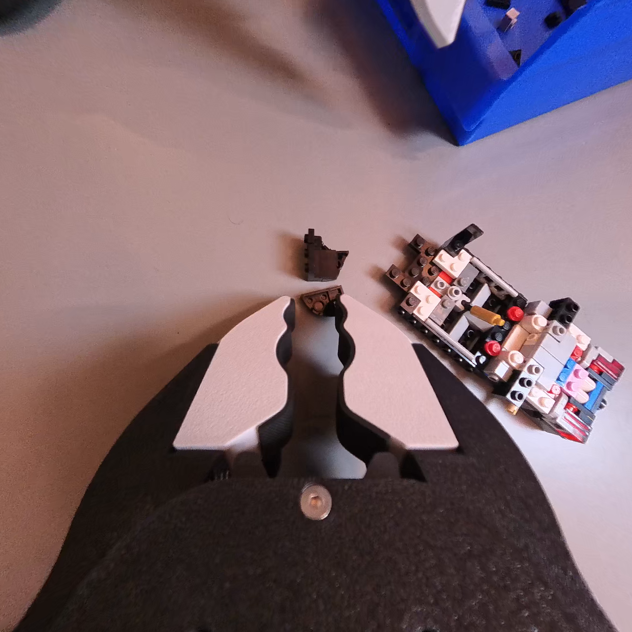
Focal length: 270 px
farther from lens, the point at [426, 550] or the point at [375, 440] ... The point at [375, 440].
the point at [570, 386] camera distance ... 13.3 cm.
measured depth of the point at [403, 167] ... 16.7 cm.
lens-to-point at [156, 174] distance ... 15.1 cm.
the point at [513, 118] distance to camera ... 16.2 cm.
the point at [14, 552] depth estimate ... 11.8 cm.
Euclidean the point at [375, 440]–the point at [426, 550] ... 2.5 cm.
